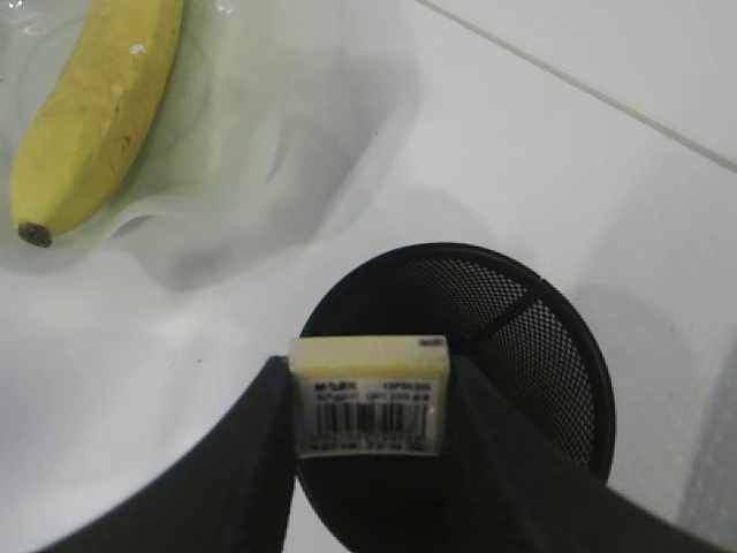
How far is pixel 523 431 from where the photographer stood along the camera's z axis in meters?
0.087

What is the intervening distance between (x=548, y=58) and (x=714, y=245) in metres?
0.126

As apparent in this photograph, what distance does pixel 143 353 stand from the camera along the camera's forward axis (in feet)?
0.801

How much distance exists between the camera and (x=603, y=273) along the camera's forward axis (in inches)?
10.40

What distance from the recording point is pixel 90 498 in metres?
0.225

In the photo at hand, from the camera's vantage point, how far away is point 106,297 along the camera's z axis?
0.826 feet

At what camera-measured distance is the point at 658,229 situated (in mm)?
273

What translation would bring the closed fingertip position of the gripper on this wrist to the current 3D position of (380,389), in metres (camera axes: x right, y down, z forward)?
(0.003, 0.001, -0.012)

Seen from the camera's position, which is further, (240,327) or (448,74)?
(448,74)

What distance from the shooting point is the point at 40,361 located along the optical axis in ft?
0.792

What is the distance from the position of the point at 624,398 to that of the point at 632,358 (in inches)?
0.70

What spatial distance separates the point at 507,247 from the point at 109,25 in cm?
20.6

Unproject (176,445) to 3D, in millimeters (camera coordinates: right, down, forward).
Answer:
(-79, 78, 232)

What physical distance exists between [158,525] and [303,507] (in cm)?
17.8

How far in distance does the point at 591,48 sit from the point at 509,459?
285mm

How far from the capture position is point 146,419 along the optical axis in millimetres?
235

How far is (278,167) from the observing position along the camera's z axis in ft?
0.913

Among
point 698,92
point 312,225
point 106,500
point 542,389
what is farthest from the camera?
point 698,92

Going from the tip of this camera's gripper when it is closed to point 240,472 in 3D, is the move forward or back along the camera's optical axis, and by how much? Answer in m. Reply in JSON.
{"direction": "back", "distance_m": 0.045}

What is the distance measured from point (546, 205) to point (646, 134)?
0.223 feet

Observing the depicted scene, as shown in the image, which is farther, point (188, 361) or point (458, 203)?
point (458, 203)

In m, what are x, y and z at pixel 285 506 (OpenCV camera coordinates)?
(-0.015, 0.043, 0.098)

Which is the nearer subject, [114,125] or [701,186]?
[114,125]

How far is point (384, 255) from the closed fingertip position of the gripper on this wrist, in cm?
4.0

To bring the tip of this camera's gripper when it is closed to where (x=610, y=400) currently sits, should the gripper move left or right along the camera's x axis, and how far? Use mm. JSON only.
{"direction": "right", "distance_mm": 61}

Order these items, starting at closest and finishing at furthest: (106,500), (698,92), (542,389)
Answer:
(542,389) < (106,500) < (698,92)

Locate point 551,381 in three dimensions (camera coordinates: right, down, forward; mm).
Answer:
(53, 37, 166)
